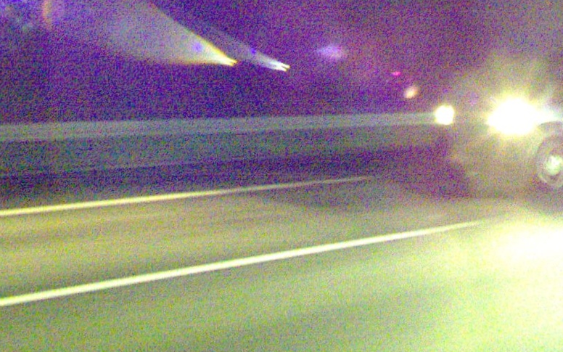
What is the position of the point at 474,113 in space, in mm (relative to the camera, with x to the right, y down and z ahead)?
(2992, -910, 10982)

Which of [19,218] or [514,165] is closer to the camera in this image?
[19,218]

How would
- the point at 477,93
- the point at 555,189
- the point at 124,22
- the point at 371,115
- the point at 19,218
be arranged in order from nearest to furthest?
the point at 19,218 < the point at 555,189 < the point at 477,93 < the point at 371,115 < the point at 124,22

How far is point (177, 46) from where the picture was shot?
2556 cm

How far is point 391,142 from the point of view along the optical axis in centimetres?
1810

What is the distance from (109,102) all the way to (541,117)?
1106cm

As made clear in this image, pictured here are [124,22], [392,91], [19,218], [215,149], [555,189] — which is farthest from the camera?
[392,91]

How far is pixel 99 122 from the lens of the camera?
18024mm

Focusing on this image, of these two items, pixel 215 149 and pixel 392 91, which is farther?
pixel 392 91

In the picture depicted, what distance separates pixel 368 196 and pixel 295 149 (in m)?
7.01

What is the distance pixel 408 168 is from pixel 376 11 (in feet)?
40.8

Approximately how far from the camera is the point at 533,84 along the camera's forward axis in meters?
12.4

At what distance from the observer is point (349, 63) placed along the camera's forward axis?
2014cm

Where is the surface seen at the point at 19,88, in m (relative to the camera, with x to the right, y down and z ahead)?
(-6.12, -2.08, 18.55)

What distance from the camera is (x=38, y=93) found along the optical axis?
18206 millimetres

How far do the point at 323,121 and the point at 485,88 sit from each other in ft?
20.2

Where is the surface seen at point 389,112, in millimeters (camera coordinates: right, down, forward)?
(2831, -1581, 18782)

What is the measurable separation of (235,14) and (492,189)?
14360 mm

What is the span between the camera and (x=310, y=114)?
2021 centimetres

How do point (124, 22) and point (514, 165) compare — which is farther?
point (124, 22)

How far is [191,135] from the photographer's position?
15.9 metres

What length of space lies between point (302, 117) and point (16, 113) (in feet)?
19.2

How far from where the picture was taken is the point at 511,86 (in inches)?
436
